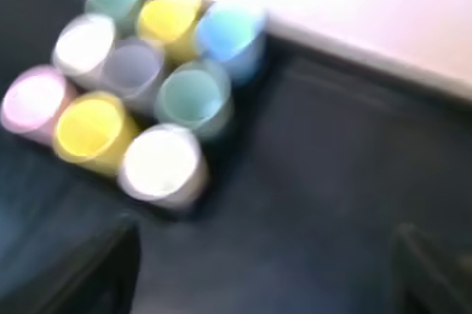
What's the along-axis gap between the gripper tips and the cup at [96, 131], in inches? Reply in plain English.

The remaining forward travel before the fingers are even with the cup at [96, 131] is 12.0 in.

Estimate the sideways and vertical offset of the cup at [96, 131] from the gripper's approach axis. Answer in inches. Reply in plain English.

The sideways and vertical offset from the gripper's axis to the cup at [96, 131] is 7.9 in left and 6.4 in down.

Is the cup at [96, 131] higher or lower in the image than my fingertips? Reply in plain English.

The cup at [96, 131] is higher in the image.

